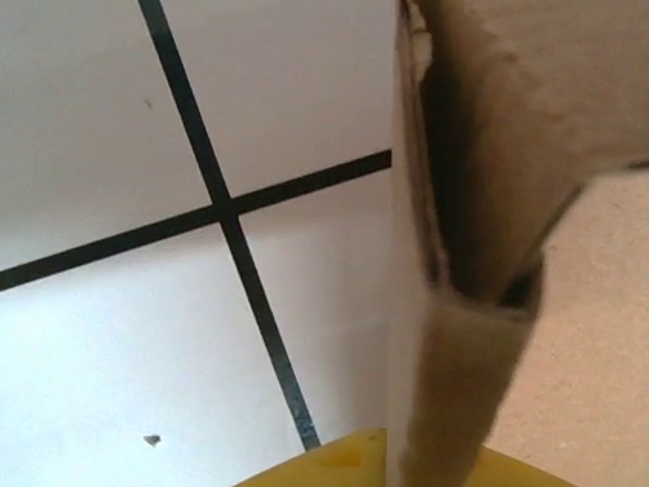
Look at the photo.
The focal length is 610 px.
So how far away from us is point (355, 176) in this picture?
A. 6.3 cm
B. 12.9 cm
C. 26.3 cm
B. 12.9 cm
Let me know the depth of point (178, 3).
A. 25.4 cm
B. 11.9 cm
B. 11.9 cm
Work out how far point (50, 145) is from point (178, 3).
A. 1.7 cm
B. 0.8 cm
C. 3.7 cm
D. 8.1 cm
C. 3.7 cm
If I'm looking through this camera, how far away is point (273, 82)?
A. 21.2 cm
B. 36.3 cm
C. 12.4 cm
C. 12.4 cm
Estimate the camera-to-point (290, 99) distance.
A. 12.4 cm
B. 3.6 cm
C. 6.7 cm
A. 12.4 cm
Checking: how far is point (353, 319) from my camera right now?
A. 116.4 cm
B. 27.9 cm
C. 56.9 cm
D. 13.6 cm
D. 13.6 cm
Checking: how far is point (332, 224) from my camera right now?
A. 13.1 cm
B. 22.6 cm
A. 13.1 cm
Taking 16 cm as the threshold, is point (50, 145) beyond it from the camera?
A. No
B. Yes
A. No
